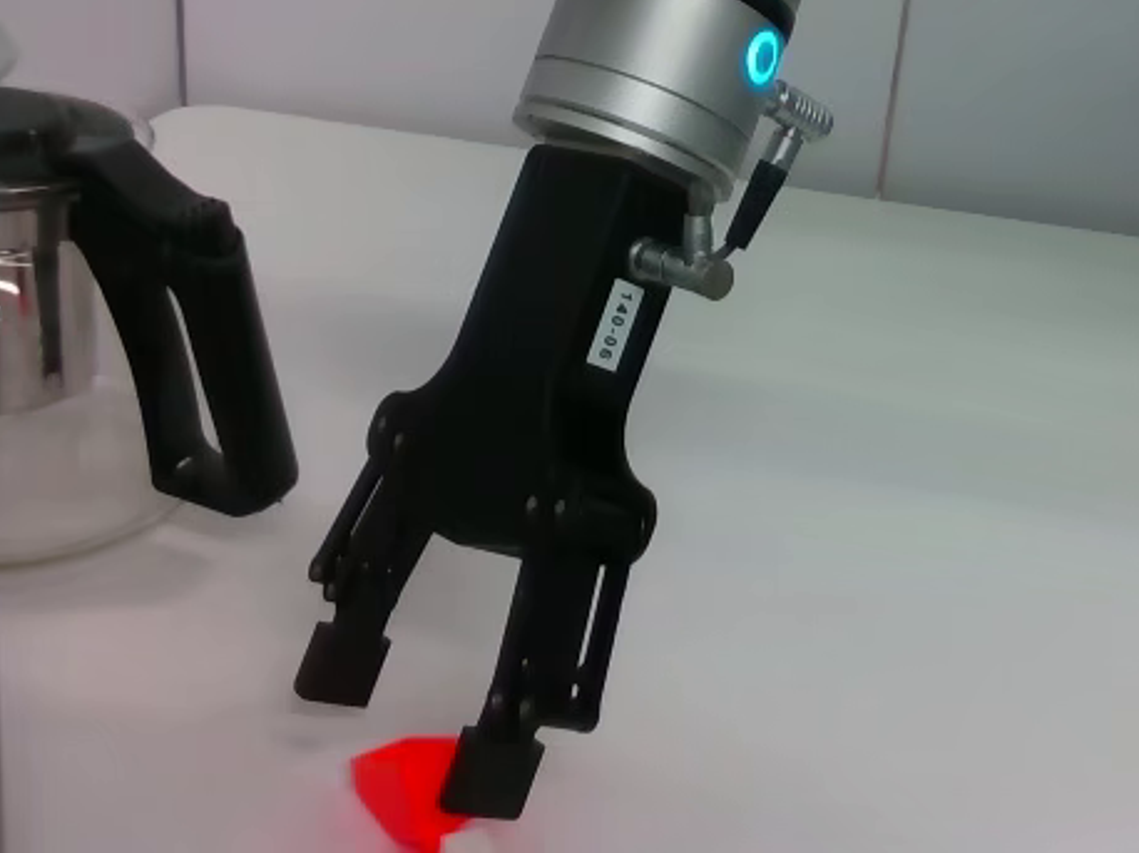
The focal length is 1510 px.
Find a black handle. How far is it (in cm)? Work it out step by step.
Position in the image: (155, 242)
Edges: (127, 144), (247, 512)
Apparent span = sqrt((247 - 127)^2 + (512 - 144)^2) = 387 px
Real span: about 10.9 cm
Depth = focal length * real span / apparent span = 1510 * 10.9 / 387 = 42.5 cm
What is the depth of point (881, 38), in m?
0.825
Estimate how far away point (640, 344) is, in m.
0.327
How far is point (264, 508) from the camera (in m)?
0.442
